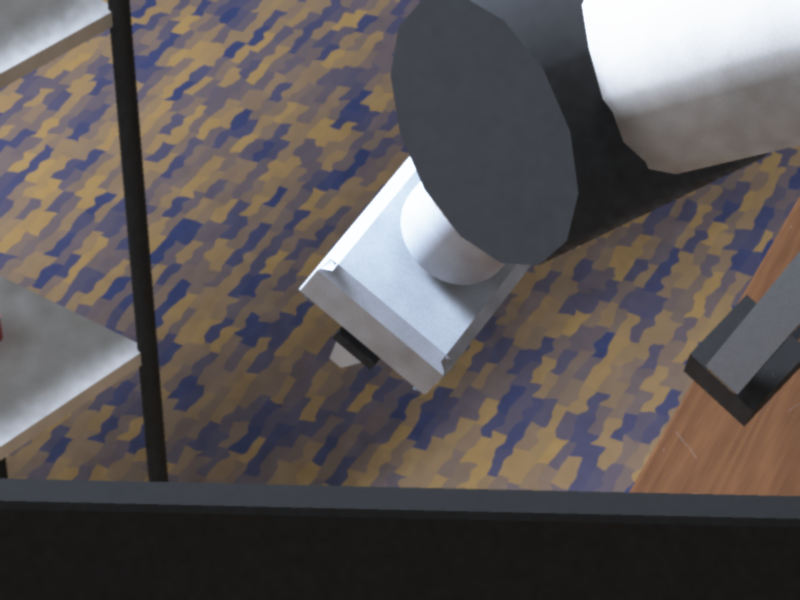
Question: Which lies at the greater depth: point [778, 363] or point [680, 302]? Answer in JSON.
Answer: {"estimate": "point [680, 302]"}

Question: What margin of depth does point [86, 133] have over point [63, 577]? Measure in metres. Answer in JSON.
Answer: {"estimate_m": 2.64}

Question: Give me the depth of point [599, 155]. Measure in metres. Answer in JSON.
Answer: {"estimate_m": 0.84}

